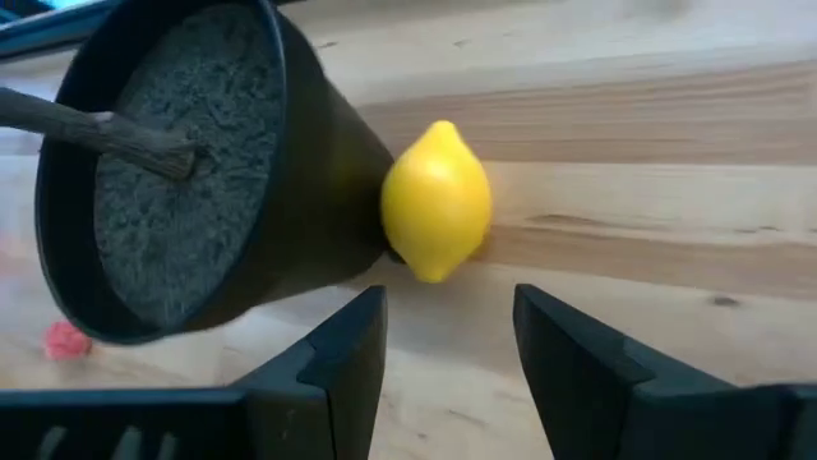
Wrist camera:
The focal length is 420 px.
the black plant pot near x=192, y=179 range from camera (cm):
14.0
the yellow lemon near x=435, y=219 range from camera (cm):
15.1
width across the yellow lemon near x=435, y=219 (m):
0.048
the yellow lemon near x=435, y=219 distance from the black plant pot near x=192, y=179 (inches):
3.4
